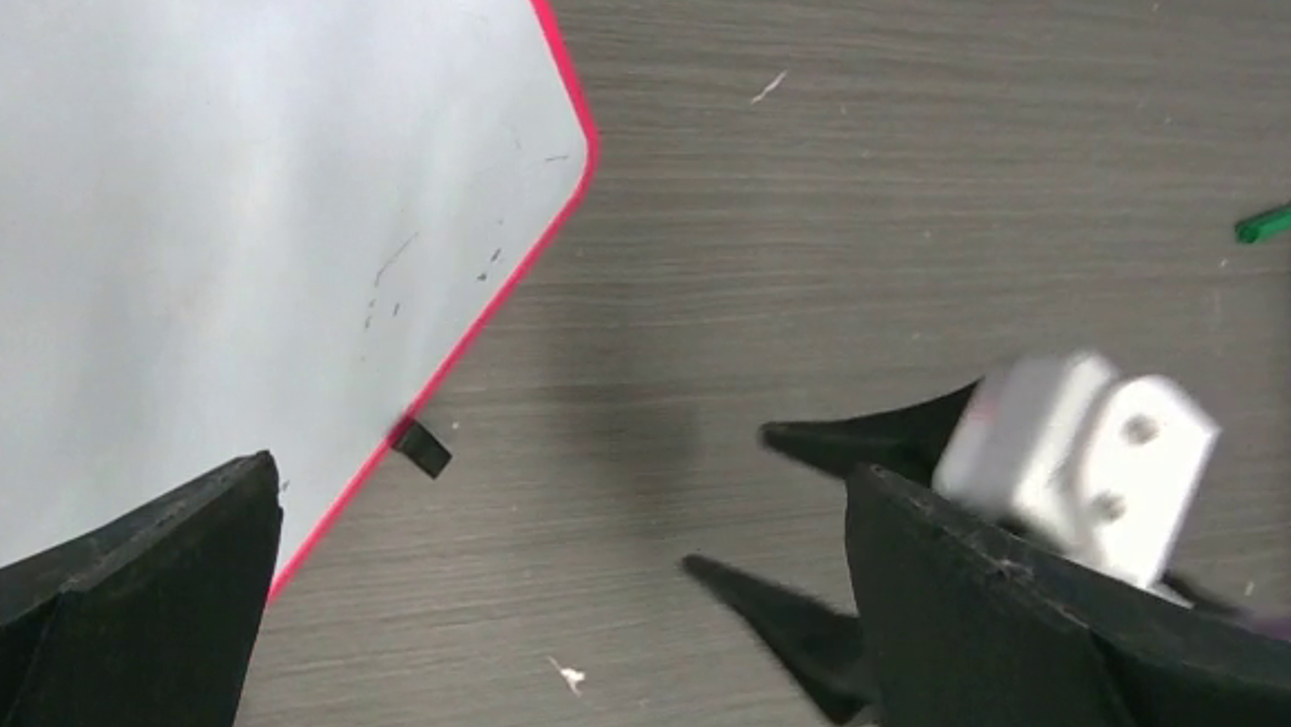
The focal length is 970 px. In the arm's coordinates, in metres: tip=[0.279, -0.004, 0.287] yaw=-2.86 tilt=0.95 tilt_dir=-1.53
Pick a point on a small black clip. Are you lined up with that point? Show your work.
Small black clip: pixel (413, 442)
Where the gripper would land if lowered straight down: (378, 427)
Gap right in the image ≈ 0.016 m
Gap up in the image ≈ -0.007 m
Image right, in the arm's axes = (cos(yaw), sin(yaw)) = (cos(-2.86), sin(-2.86)) = (-0.961, -0.278)
Image up, in the arm's axes = (-sin(yaw), cos(yaw)) = (0.278, -0.961)
Move = gap right × image right + gap up × image up = 0.016 × (-0.961, -0.278) + (-0.007) × (0.278, -0.961) = (-0.017, 0.002) m
New position = tip + move = (0.279, -0.004) + (-0.017, 0.002) = (0.262, -0.002) m
Distance to move = √((-0.017)² + 0.002²) = 0.017 m
Lined up (within 0.02 m)? 0.017 < 0.02, so yes
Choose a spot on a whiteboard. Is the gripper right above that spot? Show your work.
Whiteboard: pixel (112, 132)
Where the gripper would land if lowered straight down: (378, 427)
Gap right in the image ≈ -0.078 m
Gap up in the image ≈ 0.076 m
Image right, in the arm's axes = (cos(yaw), sin(yaw)) = (cos(-2.86), sin(-2.86)) = (-0.961, -0.278)
Image up, in the arm's axes = (-sin(yaw), cos(yaw)) = (0.278, -0.961)
Move = gap right × image right + gap up × image up = -0.078 × (-0.961, -0.278) + 0.076 × (0.278, -0.961) = (0.096, -0.051) m
New position = tip + move = (0.279, -0.004) + (0.096, -0.051) = (0.375, -0.055) m
Distance to move = √(0.096² + (-0.051)²) = 0.109 m
Lined up (within 0.02 m)? 0.109 ≥ 0.02, so no
